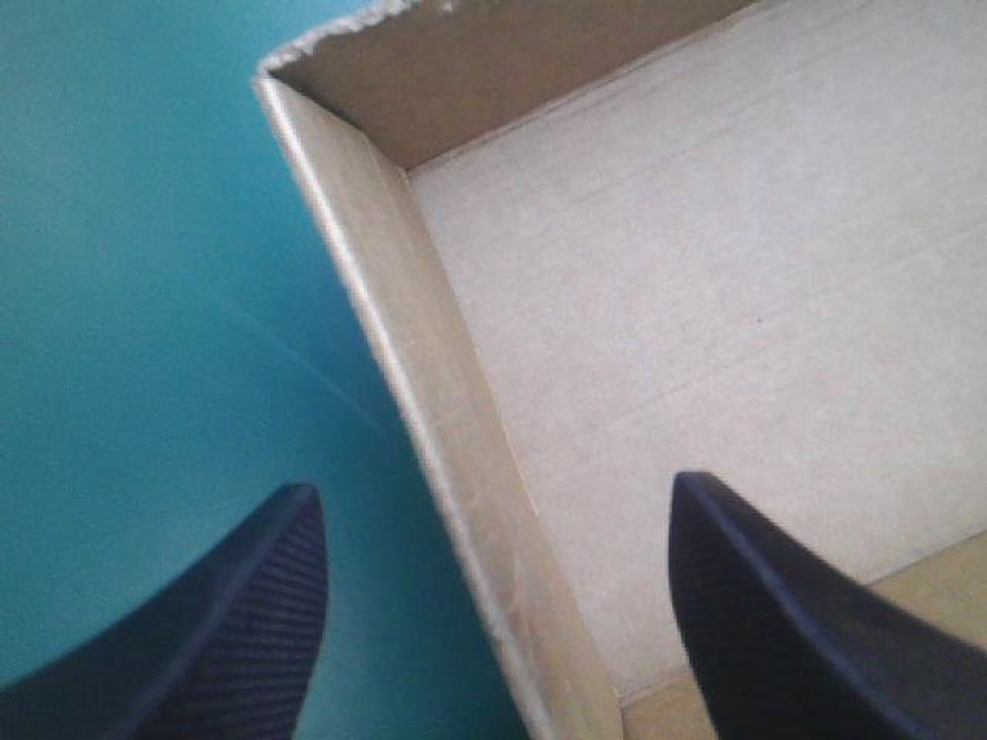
(1) fingertips to the box near (645, 239), forward component along the tool axis only?
Options: 21 centimeters | 31 centimeters | 14 centimeters | 9 centimeters
Solution: 14 centimeters
(2) how to center the jaws on the box near (645, 239)? left or right, up or down, how much
Options: 5 centimeters to the right and 1 centimeter up | 5 centimeters to the left and 1 centimeter up
Solution: 5 centimeters to the right and 1 centimeter up
